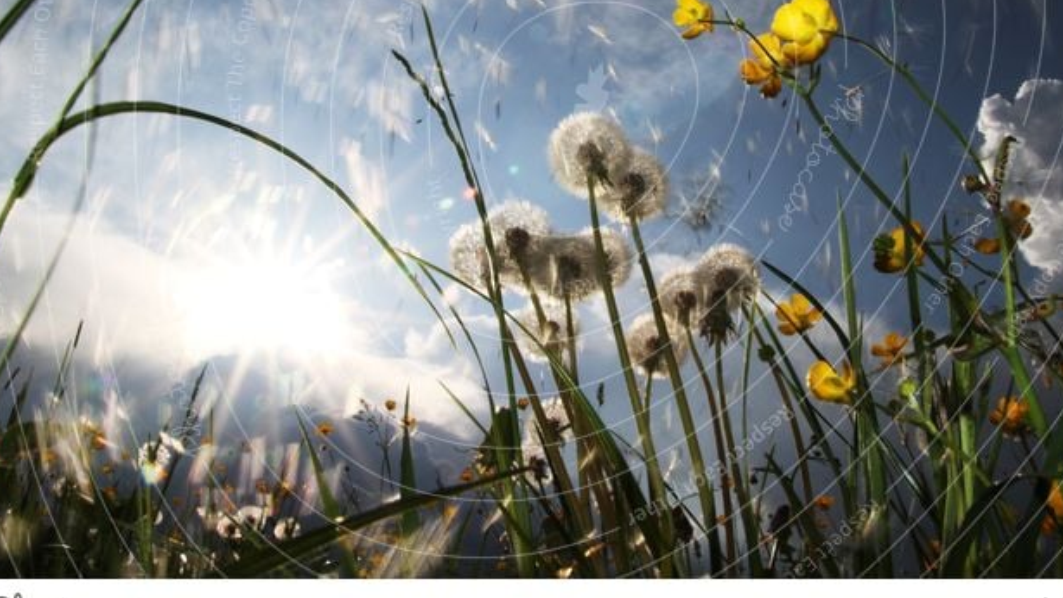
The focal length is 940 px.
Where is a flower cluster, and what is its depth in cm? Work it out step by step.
Location: (775, 44)
Endpoints: (674, 23), (840, 33)
Size in the image = √((840 - 674)² + (33 - 23)²) = 166 px
Actual size ≈ 6.0 cm
Distance = focal length × actual size / size in the image = 940 × 6.0 / 166 = 34.0 cm
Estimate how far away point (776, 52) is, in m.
0.342
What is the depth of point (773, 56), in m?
0.342
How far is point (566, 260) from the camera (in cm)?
42.9
